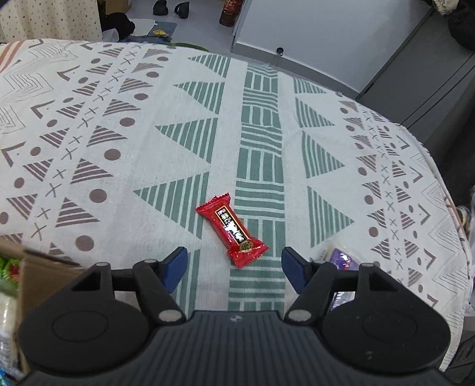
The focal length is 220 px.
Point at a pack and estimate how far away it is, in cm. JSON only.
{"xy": [341, 258], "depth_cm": 20.8}
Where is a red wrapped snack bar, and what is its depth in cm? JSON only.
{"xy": [232, 230], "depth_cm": 19.9}
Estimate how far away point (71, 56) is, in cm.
25.1
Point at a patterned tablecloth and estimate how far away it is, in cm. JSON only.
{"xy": [125, 125], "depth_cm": 22.1}
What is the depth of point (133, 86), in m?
0.249
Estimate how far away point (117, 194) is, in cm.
18.9
